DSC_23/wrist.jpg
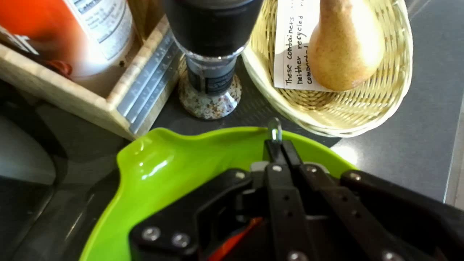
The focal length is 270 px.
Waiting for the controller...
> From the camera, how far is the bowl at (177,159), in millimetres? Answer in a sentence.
The estimated depth of the bowl at (177,159) from the camera is 195 mm.
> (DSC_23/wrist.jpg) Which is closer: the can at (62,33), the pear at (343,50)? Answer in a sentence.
Of the two, the can at (62,33) and the pear at (343,50), the one nearest the camera is the can.
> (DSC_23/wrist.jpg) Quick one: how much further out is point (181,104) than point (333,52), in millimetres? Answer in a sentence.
Point (181,104) is farther from the camera than point (333,52) by 43 mm.
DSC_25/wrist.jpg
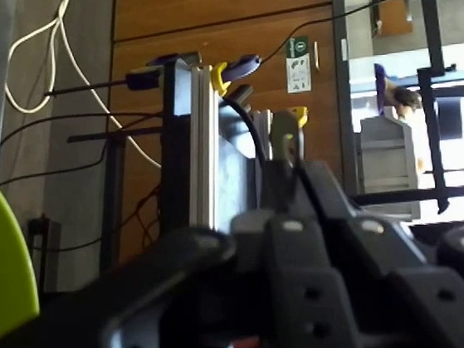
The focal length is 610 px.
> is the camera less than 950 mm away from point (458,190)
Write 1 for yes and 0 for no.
0
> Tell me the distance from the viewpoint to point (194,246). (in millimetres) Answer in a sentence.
Point (194,246) is at a depth of 118 mm.
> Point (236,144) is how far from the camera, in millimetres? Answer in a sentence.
In this image, the depth of point (236,144) is roughly 841 mm.
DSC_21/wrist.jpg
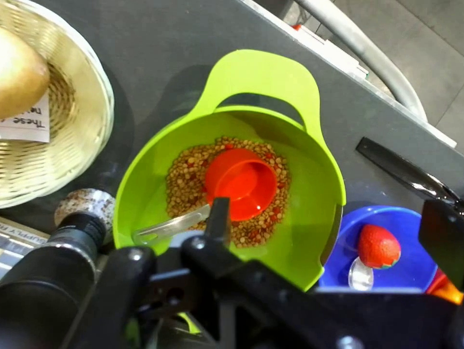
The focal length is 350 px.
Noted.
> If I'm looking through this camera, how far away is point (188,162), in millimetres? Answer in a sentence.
Point (188,162) appears at a camera distance of 344 mm.
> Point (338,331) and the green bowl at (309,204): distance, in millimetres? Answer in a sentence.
The segment joining point (338,331) and the green bowl at (309,204) has a length of 276 mm.
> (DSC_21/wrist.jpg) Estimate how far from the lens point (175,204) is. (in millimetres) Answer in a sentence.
Point (175,204) has a depth from the camera of 354 mm.
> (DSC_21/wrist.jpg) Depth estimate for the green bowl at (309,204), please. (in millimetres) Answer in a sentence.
The distance from the camera to the green bowl at (309,204) comes out to 340 mm.
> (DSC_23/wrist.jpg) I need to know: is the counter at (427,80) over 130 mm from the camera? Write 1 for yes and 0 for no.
1
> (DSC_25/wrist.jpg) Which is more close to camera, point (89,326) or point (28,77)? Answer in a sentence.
Checking point (89,326) against point (28,77), the one with less depth is point (89,326).
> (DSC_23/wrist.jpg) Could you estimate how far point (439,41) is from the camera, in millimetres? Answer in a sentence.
Point (439,41) appears at a camera distance of 312 mm.
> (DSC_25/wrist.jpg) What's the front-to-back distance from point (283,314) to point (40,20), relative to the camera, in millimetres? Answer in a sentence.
From the viewpoint, point (40,20) is farther than point (283,314) by approximately 1827 mm.
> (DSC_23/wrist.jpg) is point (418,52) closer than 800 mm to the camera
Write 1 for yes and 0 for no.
1
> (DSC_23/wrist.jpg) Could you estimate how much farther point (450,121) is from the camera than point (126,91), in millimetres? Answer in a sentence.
The range offset of point (450,121) beyond point (126,91) is 109 mm.
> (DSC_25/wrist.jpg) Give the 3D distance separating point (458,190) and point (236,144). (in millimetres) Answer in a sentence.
The 3D distance between point (458,190) and point (236,144) comes to 586 mm.
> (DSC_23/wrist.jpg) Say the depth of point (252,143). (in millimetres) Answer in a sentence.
Point (252,143) has a depth from the camera of 190 mm.
